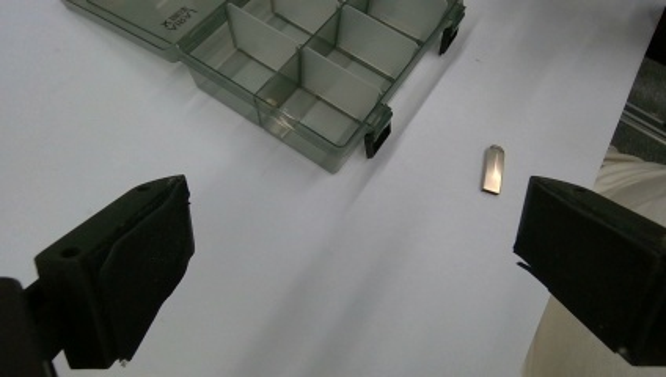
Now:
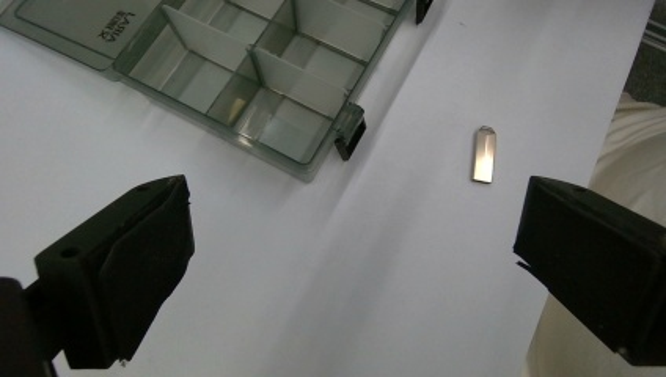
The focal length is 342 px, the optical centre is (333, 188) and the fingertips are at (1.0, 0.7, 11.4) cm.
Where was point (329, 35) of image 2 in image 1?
[364, 51]
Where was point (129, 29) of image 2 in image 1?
[190, 21]
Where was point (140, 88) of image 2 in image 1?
[197, 67]
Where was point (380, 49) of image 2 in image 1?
[408, 69]
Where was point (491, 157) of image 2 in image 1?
[500, 172]
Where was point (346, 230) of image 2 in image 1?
[364, 220]
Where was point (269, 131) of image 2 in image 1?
[306, 119]
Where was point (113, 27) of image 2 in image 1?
[176, 19]
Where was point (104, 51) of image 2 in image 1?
[165, 36]
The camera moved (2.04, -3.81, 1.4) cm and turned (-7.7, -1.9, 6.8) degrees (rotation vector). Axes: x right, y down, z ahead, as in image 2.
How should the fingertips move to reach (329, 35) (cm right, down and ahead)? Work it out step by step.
Same point in image 1: (364, 51)
Lens distortion: small
Without the rotation = (364, 51) rotated by (7.7, 1.9, -6.8) degrees = (357, -10)
Parallax in y = -10 - 35 = -45 px
Pixels from centre = -10 - 188 = -198 px
Depth = (focal length * move down - pixels from centre * move ahead) / parallax = (342 * (-3.81) - (-198) * 1.4) / (-45) = (-1303.02 - (-277.2)) / (-45) = -1025.82 / (-45) = 22.8 cm
Right of the camera = (x - centre x) * depth / focal length = (329 - 333) * 22.8 / 342 = -0.3 cm
Down from the camera = (y - centre y) * depth / focal length = (35 - 188) * 22.8 / 342 = -10.2 cm
Offset = (right, down, depth) - fingertips = (-0.3, -10.2, 22.8) - (1.0, 0.7, 11.4) = (-1.3, -10.9, 11.4) cm
If I closed now, would that point be between the fingertips? no
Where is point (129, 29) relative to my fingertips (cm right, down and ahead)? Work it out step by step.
Same point in image 1: (190, 21)
Lens distortion: small
Without the rotation = (190, 21) rotated by (7.7, 1.9, -6.8) degrees = (170, -18)
Parallax in y = -18 - 29 = -47 px
Pixels from centre = -18 - 188 = -206 px
Depth = (focal length * move down - pixels from centre * move ahead) / parallax = (342 * (-3.81) - (-206) * 1.4) / (-47) = (-1303.02 - (-288.4)) / (-47) = -1014.62 / (-47) = 21.6 cm
Right of the camera ≈ -13.1 cm
Down from the camera ≈ -10.2 cm
Offset = (right, down, depth) - fingertips = (-13.1, -10.2, 21.6) - (1.0, 0.7, 11.4) = (-14.1, -10.9, 10.2) cm
If I closed now, would that point be between the fingertips? no
